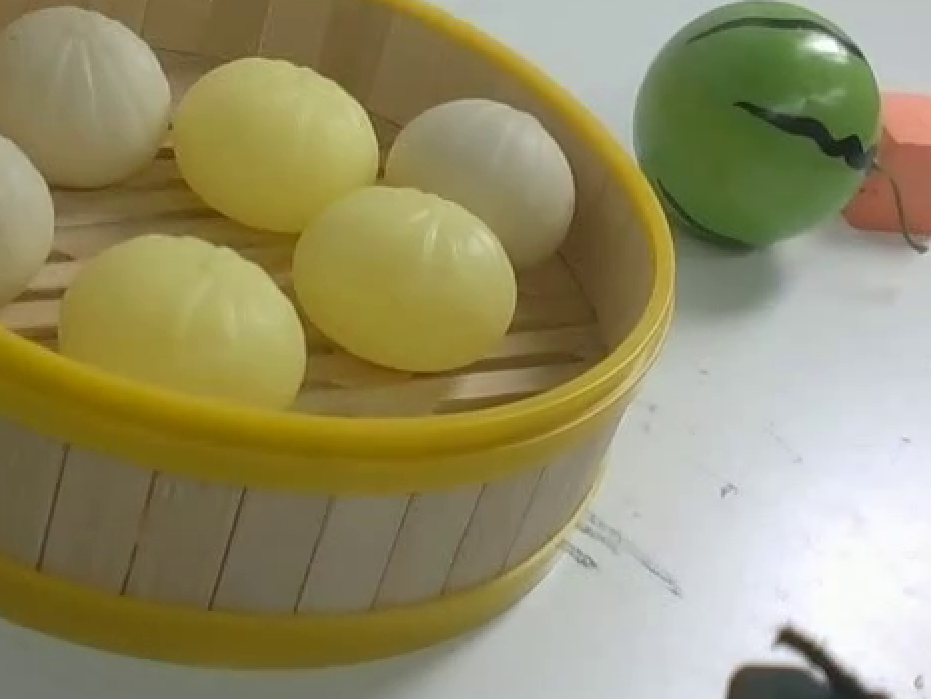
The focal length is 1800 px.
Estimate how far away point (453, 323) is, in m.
0.422
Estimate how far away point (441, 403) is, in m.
0.429
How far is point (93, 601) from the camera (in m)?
0.376
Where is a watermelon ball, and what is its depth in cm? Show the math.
Location: (761, 95)
Edges: (697, 19), (819, 221)
Apparent size = √((819 − 697)² + (221 − 19)²) = 236 px
Physical size ≈ 7.3 cm
Distance = focal length × physical size / apparent size = 1800 × 7.3 / 236 = 55.7 cm
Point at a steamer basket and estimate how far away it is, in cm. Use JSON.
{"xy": [191, 529], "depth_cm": 36.3}
